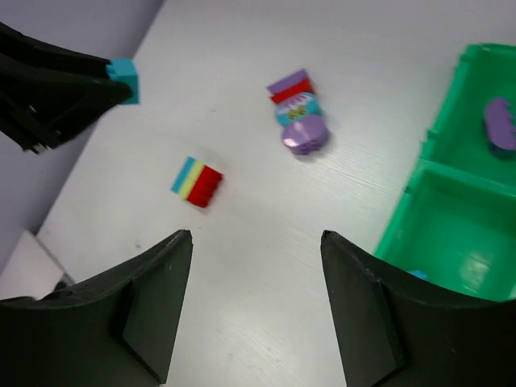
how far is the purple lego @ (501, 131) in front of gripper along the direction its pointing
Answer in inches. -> The purple lego @ (501, 131) lies ahead of the gripper tips, along the gripper axis, by 7 inches.
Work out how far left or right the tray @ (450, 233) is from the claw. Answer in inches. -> Lining my fingers up with the tray @ (450, 233) takes a sideways move of 9 inches to the right.
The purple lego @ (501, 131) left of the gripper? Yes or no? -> No.
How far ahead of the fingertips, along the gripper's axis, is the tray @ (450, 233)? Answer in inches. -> For the fingertips to be even with the tray @ (450, 233), the arm must advance 5 inches.
